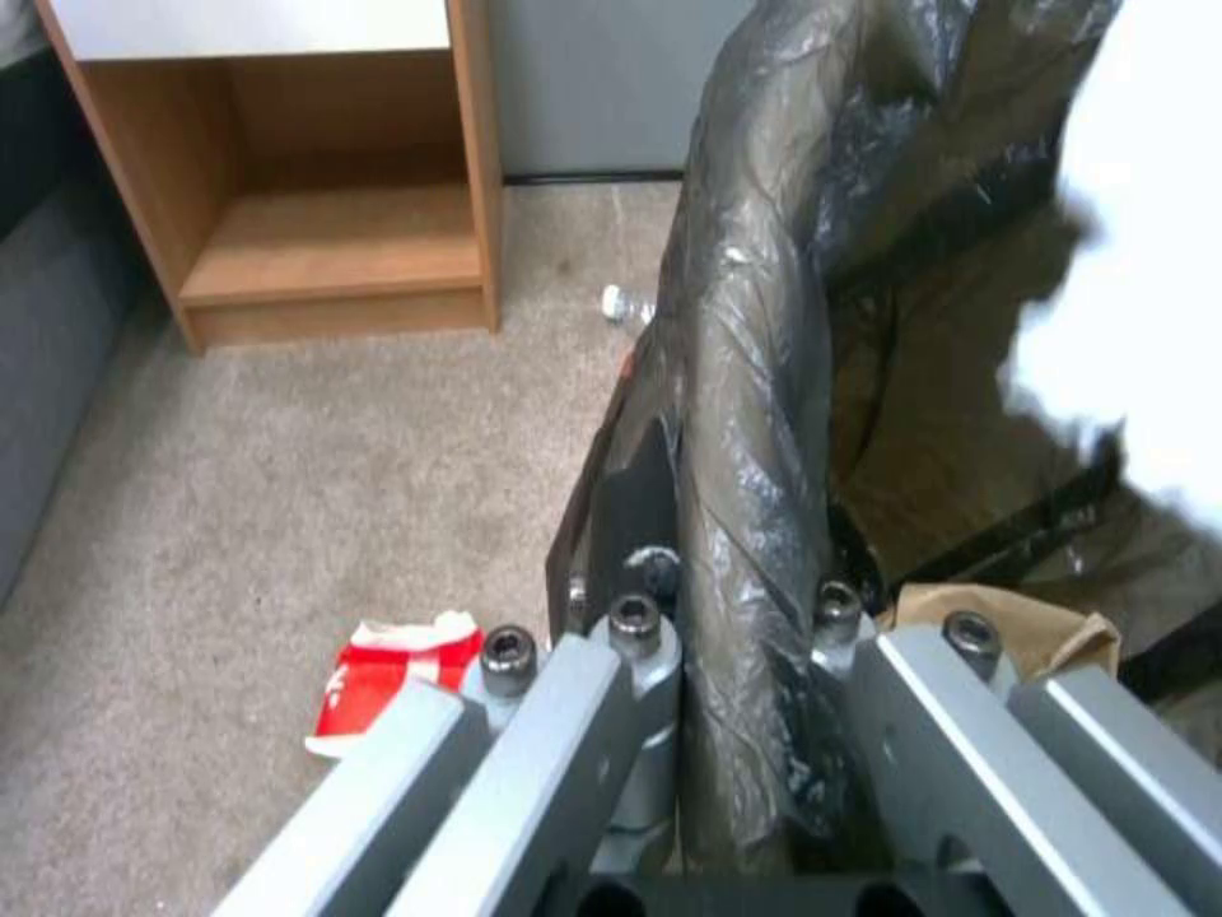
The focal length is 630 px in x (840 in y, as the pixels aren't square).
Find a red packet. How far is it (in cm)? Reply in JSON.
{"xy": [383, 653], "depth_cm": 50.2}
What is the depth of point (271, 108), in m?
0.90
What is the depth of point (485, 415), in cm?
71.3
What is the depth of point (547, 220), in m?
0.95
